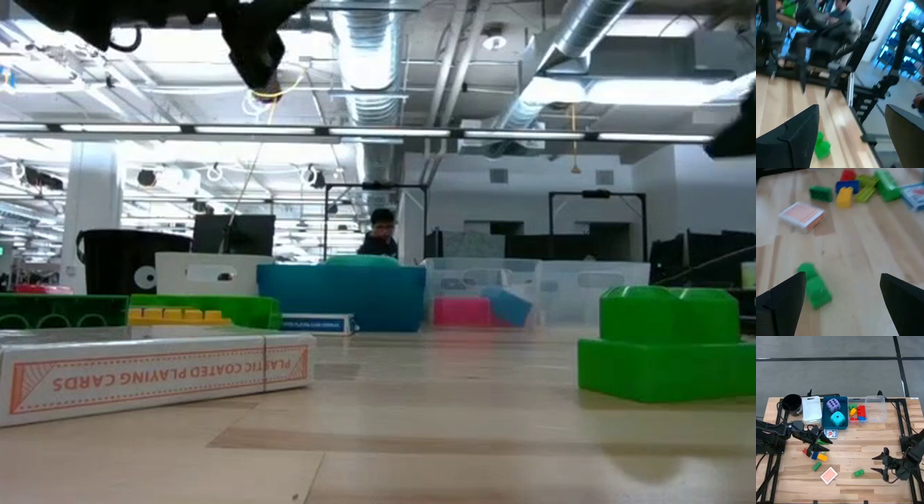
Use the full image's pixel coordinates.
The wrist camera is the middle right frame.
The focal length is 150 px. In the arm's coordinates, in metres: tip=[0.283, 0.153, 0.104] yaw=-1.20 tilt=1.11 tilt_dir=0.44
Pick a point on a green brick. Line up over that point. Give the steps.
Green brick: at (814, 290)
Spot straight below the gripper: (850, 329)
Offset right in the picture ≈ -0.042 m
Offset up in the picture ≈ 0.038 m
Picture right, in the arm's axes = (cos(yaw), sin(yaw)) = (cos(-1.20), sin(-1.20)) = (0.362, -0.932)
Picture up, in the arm's axes = (-sin(yaw), cos(yaw)) = (0.932, 0.362)
Move = offset right × picture right + offset up × picture up = -0.042 × (0.362, -0.932) + 0.038 × (0.932, 0.362) = (0.020, 0.053) m
Target = tip + move = (0.283, 0.153) + (0.020, 0.053) = (0.303, 0.206) m
Length of the move = √(0.020² + 0.053²) = 0.057 m
Lined up to begin with (within 0.02 m)? 0.057 ≥ 0.02, so no
